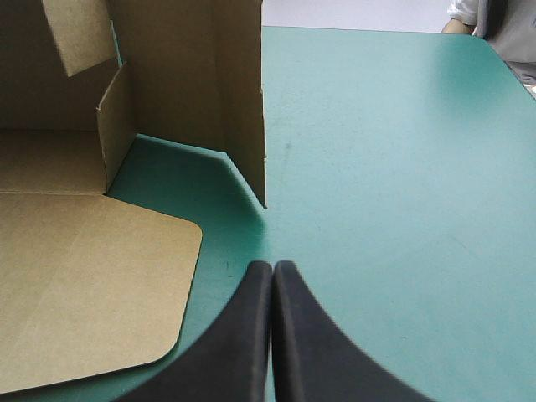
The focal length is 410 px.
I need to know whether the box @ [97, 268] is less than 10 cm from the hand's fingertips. No.
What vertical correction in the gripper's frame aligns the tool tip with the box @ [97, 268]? Down: 9.7 cm.
